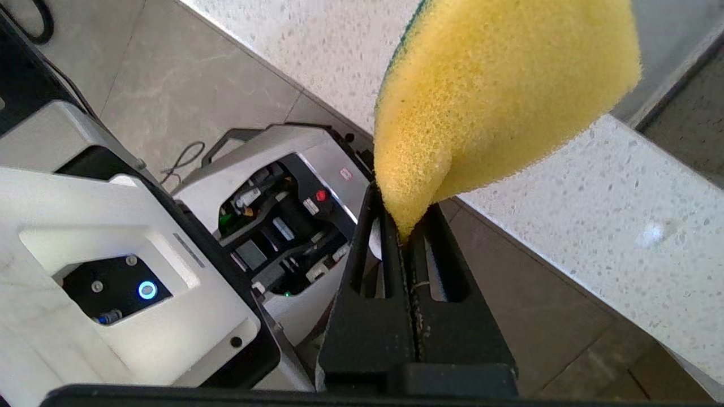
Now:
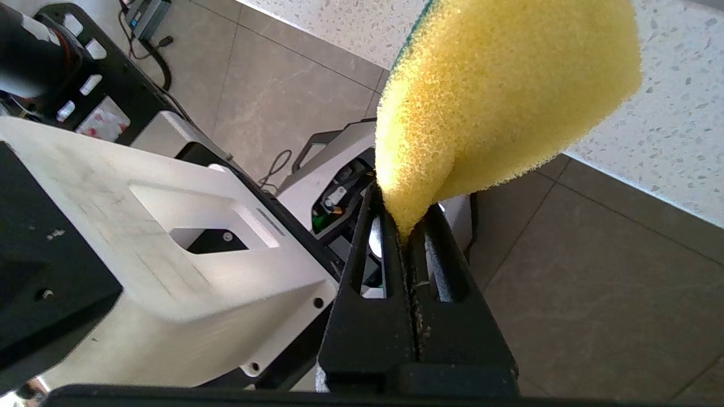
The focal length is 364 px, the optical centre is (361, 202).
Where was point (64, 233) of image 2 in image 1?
out of view
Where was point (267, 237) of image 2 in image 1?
[186, 272]
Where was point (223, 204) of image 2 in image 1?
[134, 232]
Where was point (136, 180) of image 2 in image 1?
[30, 223]
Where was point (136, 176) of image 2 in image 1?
[29, 218]
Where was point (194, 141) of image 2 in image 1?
[98, 144]
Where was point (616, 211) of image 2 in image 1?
[507, 239]
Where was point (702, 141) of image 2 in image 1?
[614, 238]
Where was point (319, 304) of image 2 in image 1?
[237, 343]
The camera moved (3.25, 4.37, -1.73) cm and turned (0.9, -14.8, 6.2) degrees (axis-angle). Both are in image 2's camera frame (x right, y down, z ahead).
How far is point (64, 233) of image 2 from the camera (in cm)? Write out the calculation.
Match in image 1: out of view, so can't triangulate
Depth by eye ~ 15.5 cm
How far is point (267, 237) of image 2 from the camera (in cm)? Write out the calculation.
Match in image 1: (186, 272)
Lens distortion: small
With the camera's turn undone = (186, 272) rotated by (-0.9, 14.8, -6.2) degrees = (298, 284)
Disparity in y = 284 - 237 = 47 px
Pixels from centre = 284 - 202 = 82 px
Depth = (focal length * move down - pixels from centre * move ahead) / disparity = (364 * 4.37 - 82 * (-1.73)) / 47 = (1590.68 - (-141.86)) / 47 = 1732.54 / 47 = 36.9 cm
